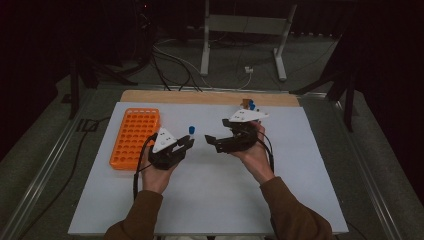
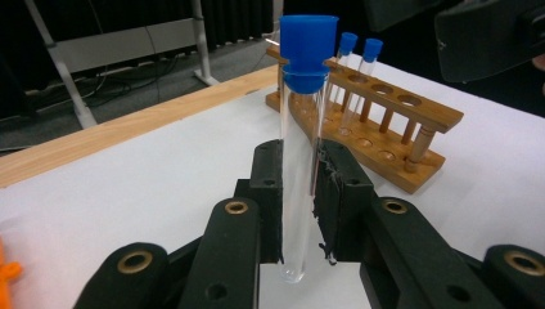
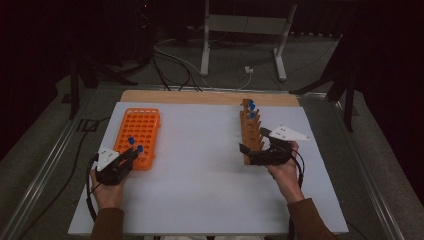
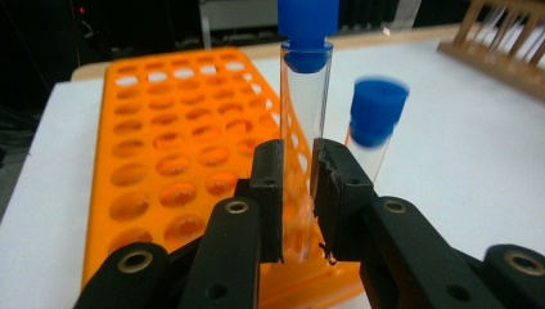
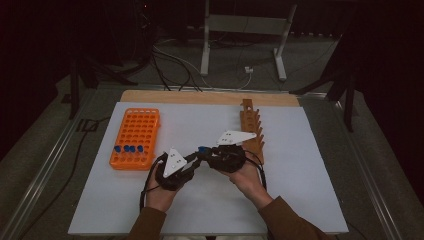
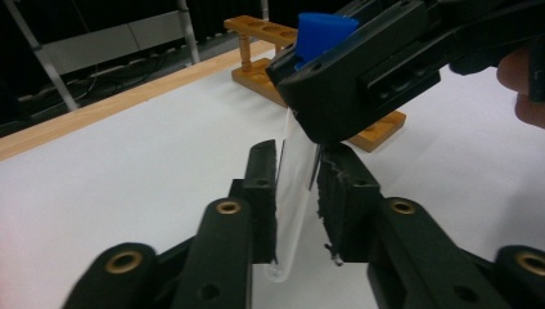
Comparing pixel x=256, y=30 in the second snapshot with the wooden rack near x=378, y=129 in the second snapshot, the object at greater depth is pixel x=256, y=30 in the second snapshot.
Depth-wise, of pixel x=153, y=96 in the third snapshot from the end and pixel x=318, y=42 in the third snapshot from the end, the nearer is pixel x=318, y=42 in the third snapshot from the end.
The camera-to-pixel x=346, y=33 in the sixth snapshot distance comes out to 7.0 cm.
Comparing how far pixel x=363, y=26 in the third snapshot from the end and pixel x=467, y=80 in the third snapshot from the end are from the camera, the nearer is pixel x=467, y=80 in the third snapshot from the end.
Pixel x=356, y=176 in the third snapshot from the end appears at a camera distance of 7.8 cm.
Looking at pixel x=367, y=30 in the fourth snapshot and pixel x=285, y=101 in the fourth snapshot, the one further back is pixel x=367, y=30 in the fourth snapshot.
